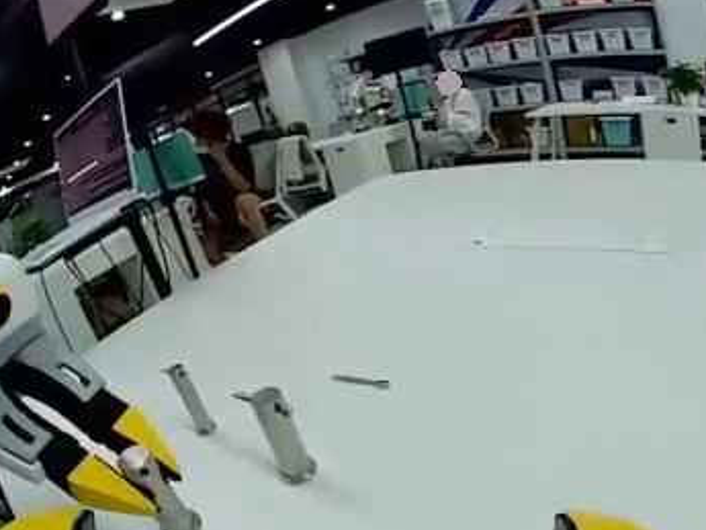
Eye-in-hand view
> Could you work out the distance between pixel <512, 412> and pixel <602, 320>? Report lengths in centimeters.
About 14.1 cm.
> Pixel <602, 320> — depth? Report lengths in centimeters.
About 33.2 cm.
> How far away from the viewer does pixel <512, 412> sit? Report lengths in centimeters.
About 26.3 cm.
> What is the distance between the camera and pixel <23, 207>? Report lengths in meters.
About 4.104 m.
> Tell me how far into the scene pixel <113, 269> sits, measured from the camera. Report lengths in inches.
About 75.5 in.
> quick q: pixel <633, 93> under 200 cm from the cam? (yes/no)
No.
